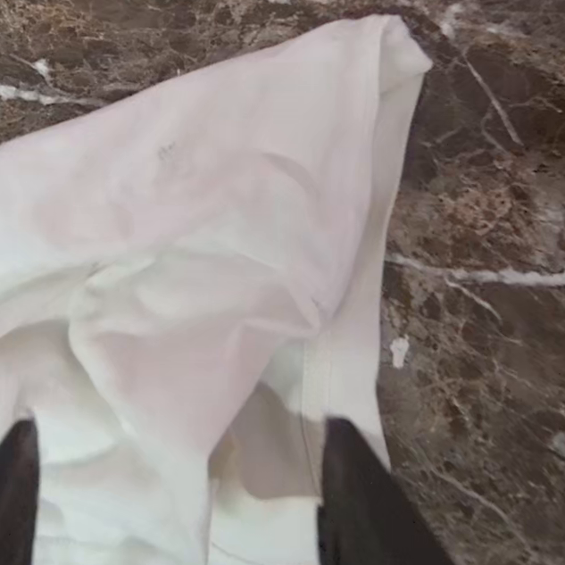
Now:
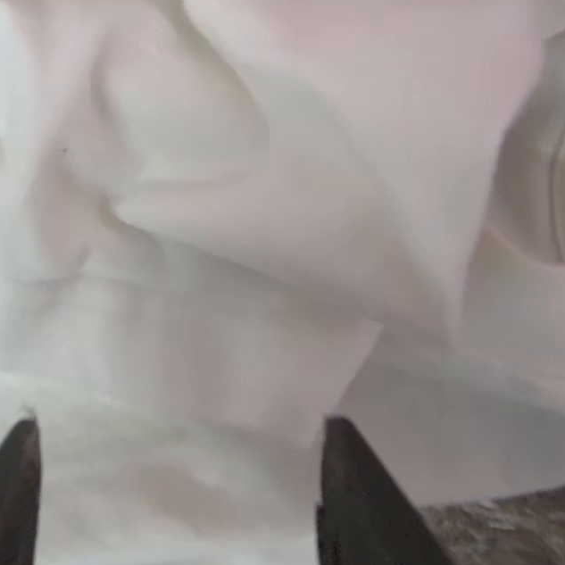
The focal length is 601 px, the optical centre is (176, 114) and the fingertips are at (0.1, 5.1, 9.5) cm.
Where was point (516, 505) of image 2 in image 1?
out of view
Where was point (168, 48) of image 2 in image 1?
[60, 380]
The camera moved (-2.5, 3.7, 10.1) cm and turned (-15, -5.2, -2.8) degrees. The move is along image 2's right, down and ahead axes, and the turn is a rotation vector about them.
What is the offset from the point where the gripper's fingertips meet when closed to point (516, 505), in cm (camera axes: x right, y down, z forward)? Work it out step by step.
Same point in image 1: out of view, so can't triangulate
Estimated depth ≈ 14.7 cm
Right of the camera ≈ 8.3 cm
Down from the camera ≈ 8.9 cm
From the fingertips = (right, down, depth) - fingertips = (8.3, 8.9, 14.7) - (0.1, 5.1, 9.5) = (8.2, 3.8, 5.2) cm
Would the fingertips close on that exact spot? no
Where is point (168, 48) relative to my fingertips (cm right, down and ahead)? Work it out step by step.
Same point in image 1: (60, 380)
Lens distortion: small, but non-square pixels can throw off triangulation
Estimated depth ≈ 12.0 cm
Right of the camera = (x - centre x) × depth / focal length = (168 - 176) × 12.0 / 601 = -0.2 cm
Down from the camera = (y - centre y) × depth / focal length = (48 - 114) × 12.0 / 601 = -1.3 cm
From the fingertips = (right, down, depth) - fingertips = (-0.2, -1.3, 12.0) - (0.1, 5.1, 9.5) = (-0.3, -6.4, 2.5) cm
Would the fingertips close on that exact spot? no
